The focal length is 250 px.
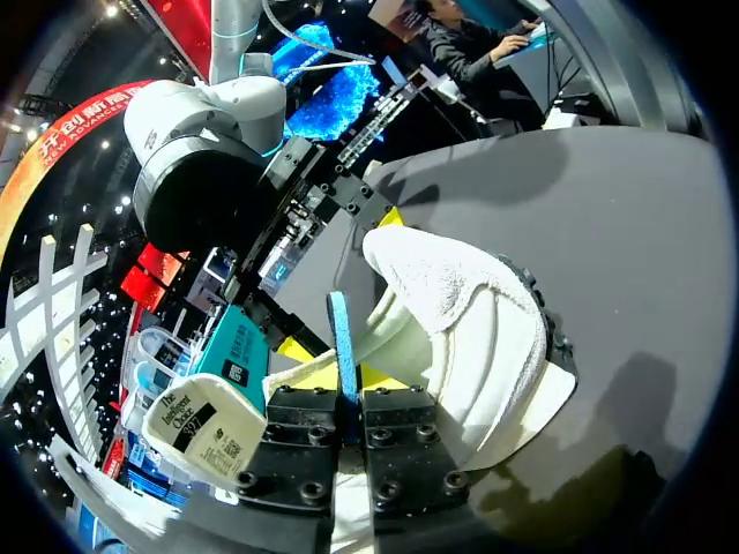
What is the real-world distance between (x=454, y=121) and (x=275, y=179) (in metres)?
2.627

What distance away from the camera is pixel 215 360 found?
39.5 centimetres

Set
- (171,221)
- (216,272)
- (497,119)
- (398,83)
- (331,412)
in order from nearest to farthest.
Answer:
(331,412) < (171,221) < (497,119) < (398,83) < (216,272)

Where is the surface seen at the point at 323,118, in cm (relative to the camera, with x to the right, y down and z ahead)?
(-35.9, -152.2, 198.2)

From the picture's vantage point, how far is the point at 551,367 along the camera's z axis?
8.8 centimetres

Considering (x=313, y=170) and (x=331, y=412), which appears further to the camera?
(x=313, y=170)

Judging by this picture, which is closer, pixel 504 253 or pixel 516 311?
pixel 516 311

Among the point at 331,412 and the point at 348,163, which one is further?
the point at 348,163

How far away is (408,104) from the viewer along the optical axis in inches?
78.42

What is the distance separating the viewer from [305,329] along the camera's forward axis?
0.169 m

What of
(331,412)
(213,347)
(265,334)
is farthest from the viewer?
(213,347)

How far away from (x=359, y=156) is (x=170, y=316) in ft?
19.062

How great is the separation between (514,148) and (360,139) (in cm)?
222.1

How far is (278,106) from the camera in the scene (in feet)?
0.752

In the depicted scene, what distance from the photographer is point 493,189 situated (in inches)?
9.41

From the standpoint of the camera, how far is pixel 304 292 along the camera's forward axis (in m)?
0.602

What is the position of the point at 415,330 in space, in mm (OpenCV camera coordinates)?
(28, 28, 123)

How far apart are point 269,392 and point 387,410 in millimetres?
76

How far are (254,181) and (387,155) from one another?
235.0cm

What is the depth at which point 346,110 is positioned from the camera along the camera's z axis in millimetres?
1965

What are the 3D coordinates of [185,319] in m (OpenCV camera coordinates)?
(-4.386, 1.066, 4.890)

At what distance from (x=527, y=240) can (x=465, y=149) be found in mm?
262

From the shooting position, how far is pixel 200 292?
5248 millimetres
